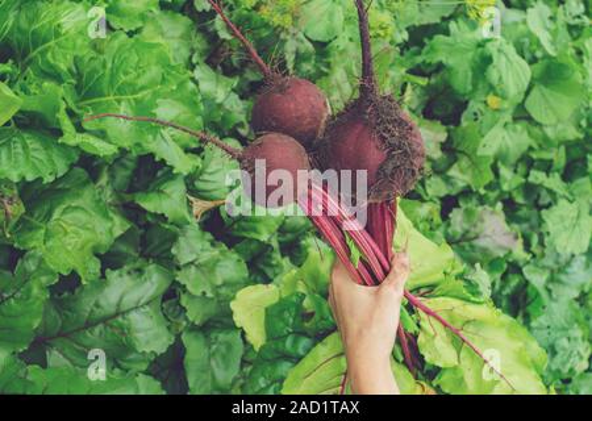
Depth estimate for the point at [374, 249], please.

roughly 1034 millimeters

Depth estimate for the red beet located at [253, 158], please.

roughly 1001 millimeters

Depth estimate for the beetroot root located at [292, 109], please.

roughly 1024 millimeters

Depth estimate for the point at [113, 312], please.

roughly 1198 millimeters

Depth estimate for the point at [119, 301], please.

roughly 1199 millimeters

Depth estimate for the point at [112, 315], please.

roughly 1198 millimeters

